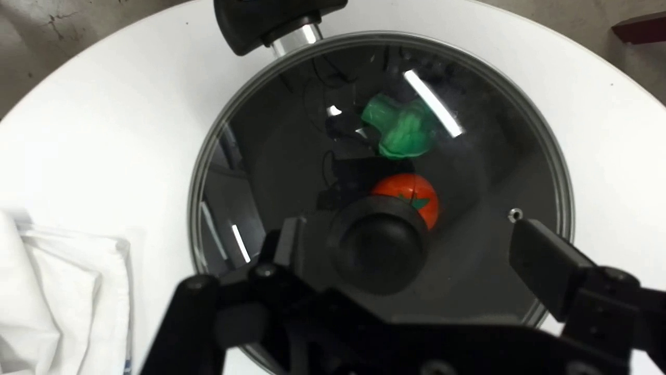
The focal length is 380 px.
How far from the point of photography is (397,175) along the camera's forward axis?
1.116 feet

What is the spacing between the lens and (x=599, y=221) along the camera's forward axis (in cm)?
34.7

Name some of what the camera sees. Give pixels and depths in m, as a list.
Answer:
- toy tomato (416, 194): 0.332 m
- green toy vegetable (403, 127): 0.319 m

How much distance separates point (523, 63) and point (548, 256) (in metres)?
0.252

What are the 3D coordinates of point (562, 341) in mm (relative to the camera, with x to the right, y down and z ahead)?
(48, 33, 80)

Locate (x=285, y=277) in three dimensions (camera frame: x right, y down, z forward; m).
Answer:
(-0.014, 0.027, 0.112)

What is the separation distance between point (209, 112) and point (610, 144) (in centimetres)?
36.0

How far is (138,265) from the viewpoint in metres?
0.379

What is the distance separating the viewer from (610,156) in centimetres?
33.8

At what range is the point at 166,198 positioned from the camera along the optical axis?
36.9cm

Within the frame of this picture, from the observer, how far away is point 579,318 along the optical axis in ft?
0.297

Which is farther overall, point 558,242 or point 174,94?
point 174,94

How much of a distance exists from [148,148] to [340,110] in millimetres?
186

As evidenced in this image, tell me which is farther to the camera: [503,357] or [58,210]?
[58,210]

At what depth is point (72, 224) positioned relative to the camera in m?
0.377

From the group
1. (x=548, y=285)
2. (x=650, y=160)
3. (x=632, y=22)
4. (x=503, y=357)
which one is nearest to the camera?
(x=503, y=357)

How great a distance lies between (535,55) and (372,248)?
24.9 centimetres

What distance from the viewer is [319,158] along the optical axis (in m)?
0.346
